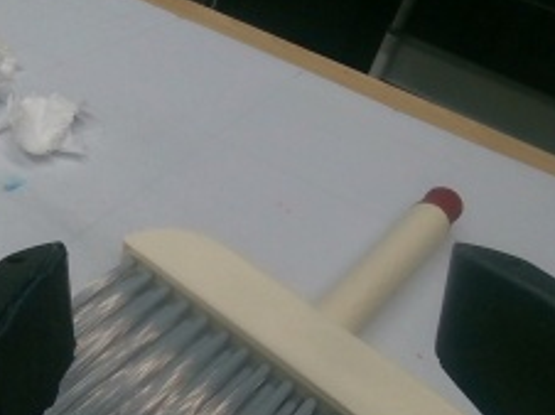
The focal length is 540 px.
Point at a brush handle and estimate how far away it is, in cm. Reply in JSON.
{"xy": [418, 232], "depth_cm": 28.6}
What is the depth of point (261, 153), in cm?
32.5
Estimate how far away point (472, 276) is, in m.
0.090
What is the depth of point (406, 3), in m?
1.477
